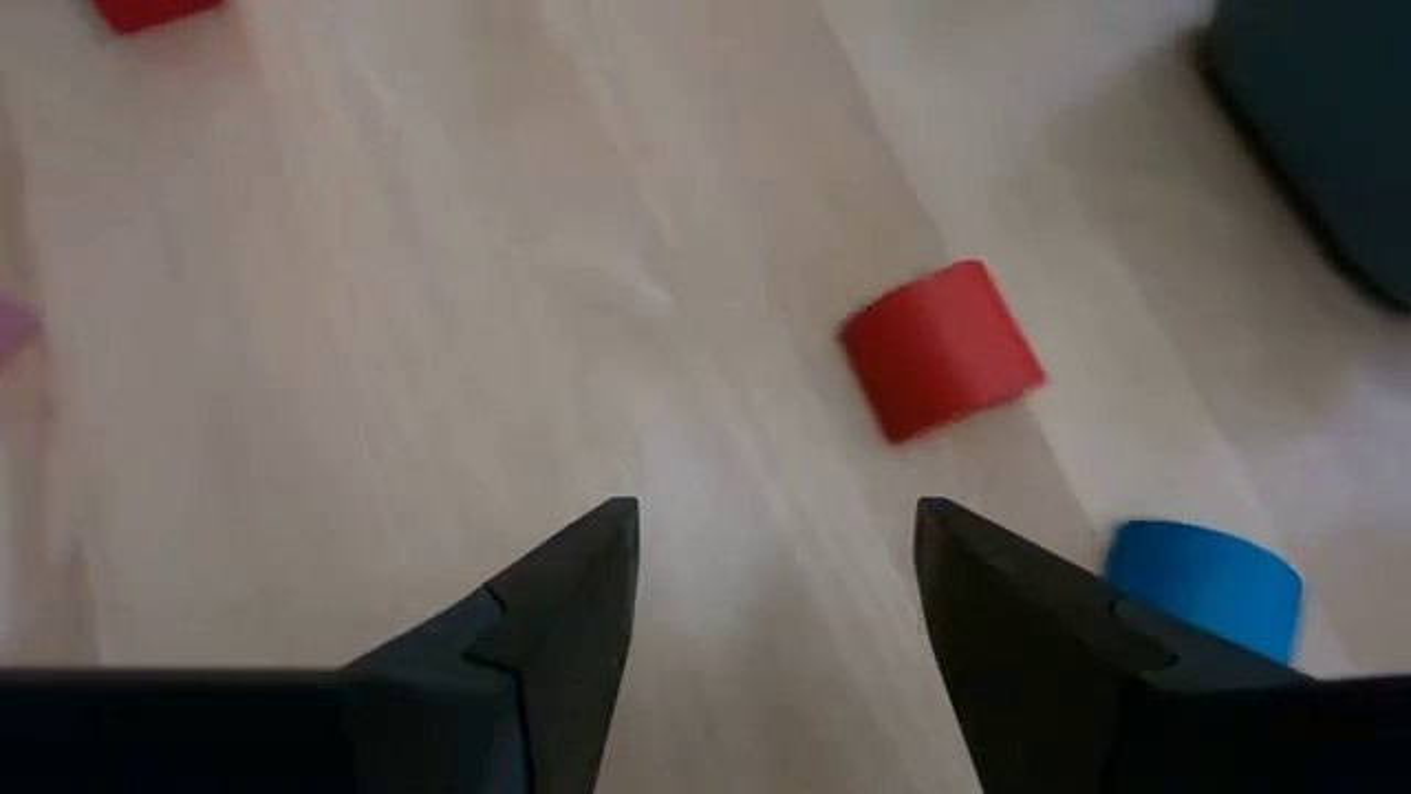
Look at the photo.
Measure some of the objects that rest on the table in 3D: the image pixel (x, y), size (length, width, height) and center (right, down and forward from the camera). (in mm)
red block: [940, 349], [30, 30, 20], [49, -8, 153] mm

